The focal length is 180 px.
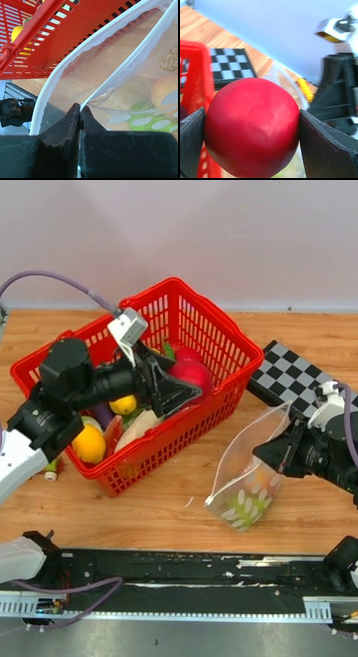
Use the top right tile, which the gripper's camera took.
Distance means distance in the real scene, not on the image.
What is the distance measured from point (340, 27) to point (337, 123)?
299 millimetres

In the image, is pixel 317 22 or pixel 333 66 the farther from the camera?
pixel 317 22

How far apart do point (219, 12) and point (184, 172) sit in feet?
2.76

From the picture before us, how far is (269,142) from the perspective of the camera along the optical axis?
11.0 centimetres

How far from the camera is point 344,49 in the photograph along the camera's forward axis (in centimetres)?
29.0

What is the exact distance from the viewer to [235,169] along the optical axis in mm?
115

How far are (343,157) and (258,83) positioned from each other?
7.5cm

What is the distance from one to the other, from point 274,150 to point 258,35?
75.4 centimetres

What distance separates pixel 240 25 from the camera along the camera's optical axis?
808 millimetres

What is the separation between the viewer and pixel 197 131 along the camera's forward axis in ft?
0.37

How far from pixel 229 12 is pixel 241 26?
0.263 ft

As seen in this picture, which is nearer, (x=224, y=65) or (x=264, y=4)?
(x=224, y=65)

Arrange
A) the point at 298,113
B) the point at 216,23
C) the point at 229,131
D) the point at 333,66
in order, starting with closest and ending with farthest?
1. the point at 229,131
2. the point at 298,113
3. the point at 333,66
4. the point at 216,23

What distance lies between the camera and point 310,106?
0.30 metres

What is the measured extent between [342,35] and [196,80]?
276 mm

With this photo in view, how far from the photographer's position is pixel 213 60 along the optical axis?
588mm

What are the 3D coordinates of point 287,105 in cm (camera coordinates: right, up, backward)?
(1.3, -1.1, -12.6)

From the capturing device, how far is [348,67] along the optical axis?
0.904 ft

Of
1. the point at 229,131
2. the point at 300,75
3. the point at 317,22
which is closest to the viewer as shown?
the point at 229,131

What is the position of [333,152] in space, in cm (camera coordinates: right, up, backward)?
(3.0, -3.0, -8.5)

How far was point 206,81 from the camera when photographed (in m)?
0.28

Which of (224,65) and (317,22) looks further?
(317,22)

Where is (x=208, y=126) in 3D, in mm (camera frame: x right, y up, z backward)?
(-42, -26, -121)
